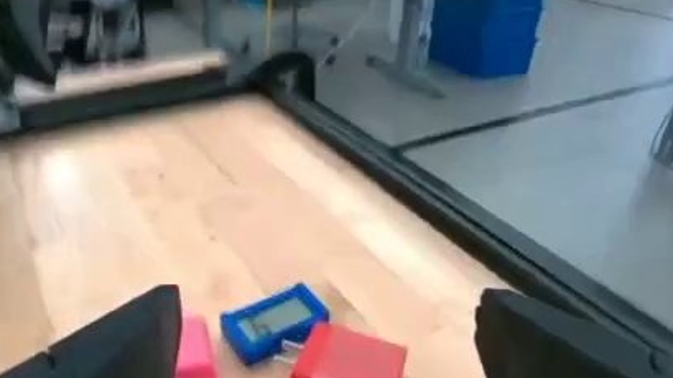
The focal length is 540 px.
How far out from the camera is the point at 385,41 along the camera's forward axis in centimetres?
357.5

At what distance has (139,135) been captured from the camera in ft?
1.838

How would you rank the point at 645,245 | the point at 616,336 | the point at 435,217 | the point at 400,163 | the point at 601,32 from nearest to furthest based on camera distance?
the point at 616,336 → the point at 435,217 → the point at 400,163 → the point at 645,245 → the point at 601,32

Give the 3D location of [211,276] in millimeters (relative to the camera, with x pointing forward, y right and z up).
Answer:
(375, -91, -64)

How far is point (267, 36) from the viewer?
333.0 cm

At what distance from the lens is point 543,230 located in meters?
1.840

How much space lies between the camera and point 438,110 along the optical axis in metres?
2.651

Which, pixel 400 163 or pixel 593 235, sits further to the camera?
pixel 593 235

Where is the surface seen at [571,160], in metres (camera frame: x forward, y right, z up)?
(2.281, 0.944, 0.114)

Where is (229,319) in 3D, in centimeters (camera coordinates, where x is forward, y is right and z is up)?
(32.3, -6.7, -8.2)

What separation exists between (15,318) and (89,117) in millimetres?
303

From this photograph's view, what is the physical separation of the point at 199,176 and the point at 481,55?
271.9 cm

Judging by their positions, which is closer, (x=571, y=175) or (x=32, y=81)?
(x=32, y=81)

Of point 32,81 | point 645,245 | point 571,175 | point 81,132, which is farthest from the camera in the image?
point 571,175

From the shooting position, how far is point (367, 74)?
3.041m

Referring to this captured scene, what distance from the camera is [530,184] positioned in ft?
6.881

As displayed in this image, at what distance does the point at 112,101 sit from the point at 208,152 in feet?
0.514

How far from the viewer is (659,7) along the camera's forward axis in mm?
4505

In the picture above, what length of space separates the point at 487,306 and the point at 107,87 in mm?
627

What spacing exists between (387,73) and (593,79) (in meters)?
1.112

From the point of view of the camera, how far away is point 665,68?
3.288 m

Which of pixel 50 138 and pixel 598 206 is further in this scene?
pixel 598 206

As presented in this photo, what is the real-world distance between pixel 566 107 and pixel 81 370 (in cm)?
295.2
